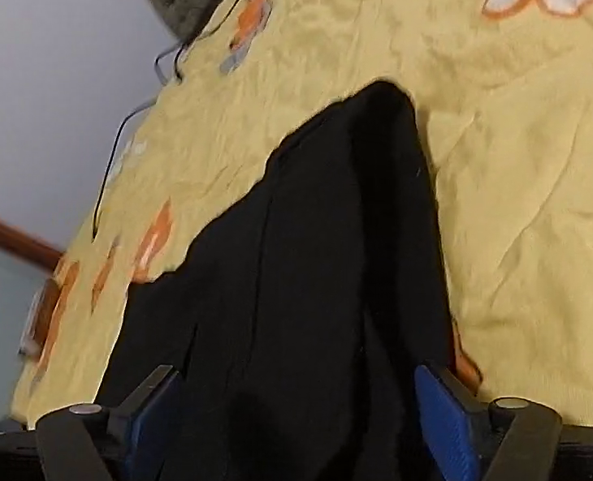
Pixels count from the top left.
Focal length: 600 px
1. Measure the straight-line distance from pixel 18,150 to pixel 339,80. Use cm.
134.4 centimeters.
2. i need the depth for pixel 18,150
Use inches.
56.3 inches.
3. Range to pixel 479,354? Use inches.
5.0 inches.
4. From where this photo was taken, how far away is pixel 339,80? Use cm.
31.7 centimeters.
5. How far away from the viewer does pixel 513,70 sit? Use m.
0.156 meters.
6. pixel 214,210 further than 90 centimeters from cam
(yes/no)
No.
